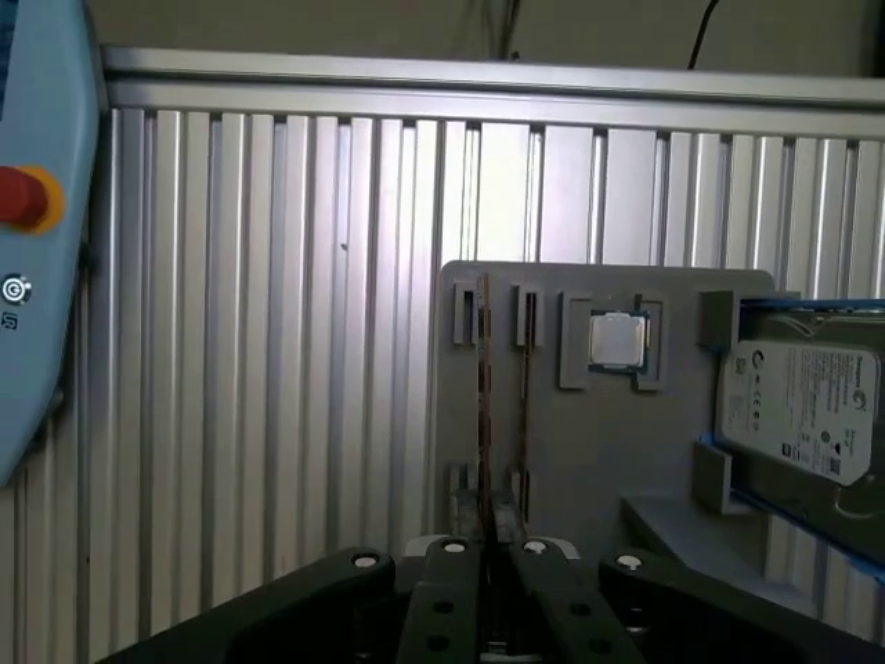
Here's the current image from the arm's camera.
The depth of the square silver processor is 324 mm.
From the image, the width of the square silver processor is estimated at 32 mm.
